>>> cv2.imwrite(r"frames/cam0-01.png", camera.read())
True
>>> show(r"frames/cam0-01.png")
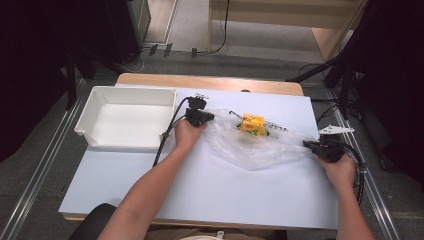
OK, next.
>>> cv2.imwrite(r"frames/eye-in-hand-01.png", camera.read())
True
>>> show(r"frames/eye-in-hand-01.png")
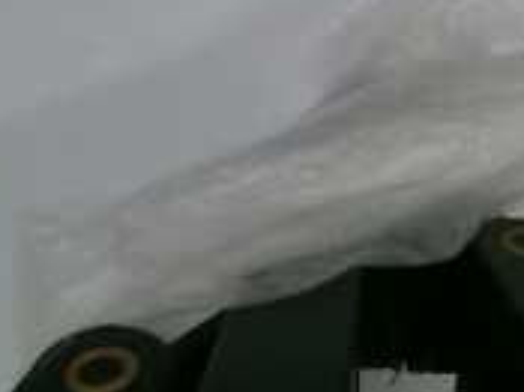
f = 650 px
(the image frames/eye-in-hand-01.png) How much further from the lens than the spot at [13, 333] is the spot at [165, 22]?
Around 0.9 inches, I think.
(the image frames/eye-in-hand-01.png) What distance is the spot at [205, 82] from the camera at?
Approximately 4.5 inches.
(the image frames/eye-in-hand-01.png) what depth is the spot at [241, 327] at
2.5 inches.
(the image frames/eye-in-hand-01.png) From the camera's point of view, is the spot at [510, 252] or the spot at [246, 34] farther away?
That would be the spot at [246, 34].
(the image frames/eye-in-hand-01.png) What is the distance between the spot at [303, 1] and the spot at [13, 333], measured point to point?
About 3.0 inches apart.
